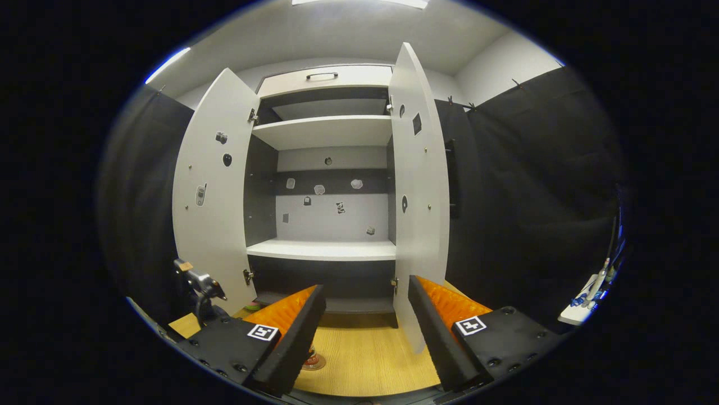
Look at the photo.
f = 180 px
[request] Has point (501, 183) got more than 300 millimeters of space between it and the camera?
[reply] yes
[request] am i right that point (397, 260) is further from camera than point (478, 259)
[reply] no
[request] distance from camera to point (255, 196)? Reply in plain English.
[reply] The camera is 571 millimeters from point (255, 196).
